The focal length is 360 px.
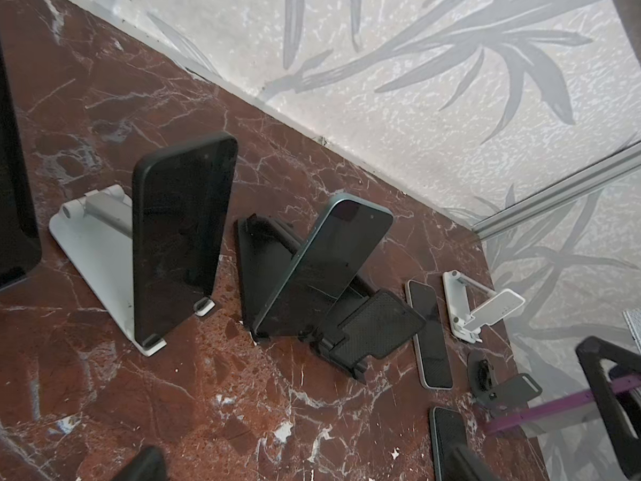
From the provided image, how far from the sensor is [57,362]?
0.23 m

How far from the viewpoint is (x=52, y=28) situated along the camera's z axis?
13.03 inches

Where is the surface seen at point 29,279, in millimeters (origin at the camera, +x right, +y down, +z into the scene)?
(-203, 25, 241)

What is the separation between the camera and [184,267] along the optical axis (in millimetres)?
244

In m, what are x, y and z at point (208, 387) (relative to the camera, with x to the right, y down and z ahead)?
(-0.095, 0.116, 0.293)

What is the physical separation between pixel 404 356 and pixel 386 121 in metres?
0.34

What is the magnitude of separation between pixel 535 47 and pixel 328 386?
498 mm

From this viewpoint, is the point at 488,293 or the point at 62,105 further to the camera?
the point at 488,293

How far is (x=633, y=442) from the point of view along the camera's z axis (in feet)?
0.69

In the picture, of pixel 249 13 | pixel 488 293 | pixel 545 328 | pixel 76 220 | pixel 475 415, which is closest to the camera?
pixel 76 220

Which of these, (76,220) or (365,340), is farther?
(365,340)

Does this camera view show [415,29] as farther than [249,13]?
Yes

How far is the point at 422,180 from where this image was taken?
0.72 m

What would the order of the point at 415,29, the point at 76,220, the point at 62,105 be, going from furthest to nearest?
the point at 415,29, the point at 62,105, the point at 76,220

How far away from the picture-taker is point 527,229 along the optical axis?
2.686 feet

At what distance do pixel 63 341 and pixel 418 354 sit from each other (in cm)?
41.8

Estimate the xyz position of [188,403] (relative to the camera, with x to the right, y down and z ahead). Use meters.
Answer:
(-0.106, 0.123, 0.277)

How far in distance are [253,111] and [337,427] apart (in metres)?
0.37

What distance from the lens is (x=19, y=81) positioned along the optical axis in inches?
11.48

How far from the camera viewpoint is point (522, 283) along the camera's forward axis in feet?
2.62

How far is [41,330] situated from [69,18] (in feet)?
0.93

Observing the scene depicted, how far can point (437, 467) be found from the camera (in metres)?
0.43

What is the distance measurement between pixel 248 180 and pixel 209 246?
6.95 inches
